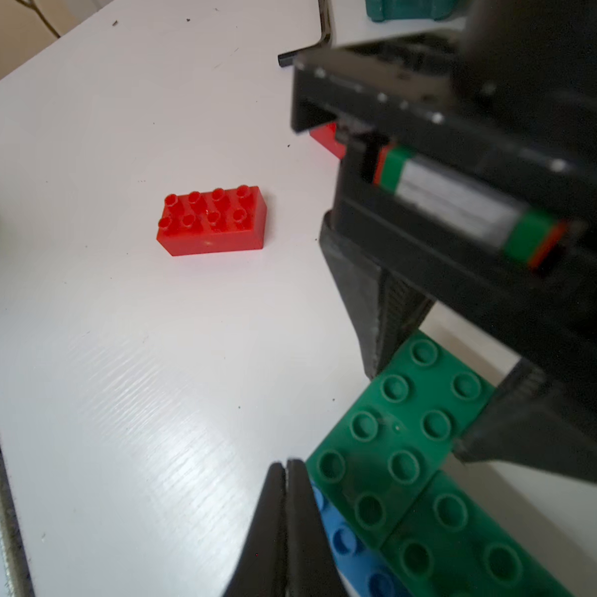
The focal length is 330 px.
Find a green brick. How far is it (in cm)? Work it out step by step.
Location: (379, 456)
Edges: (338, 510), (459, 360)
Size in the image = √((459 - 338)² + (510 - 360)²) = 193 px
Physical size ≈ 6.5 cm
Depth = focal length · physical size / size in the image = 330 · 6.5 / 193 = 11.1 cm
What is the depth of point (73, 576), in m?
0.157
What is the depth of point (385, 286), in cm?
8.9
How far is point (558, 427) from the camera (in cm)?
6.2
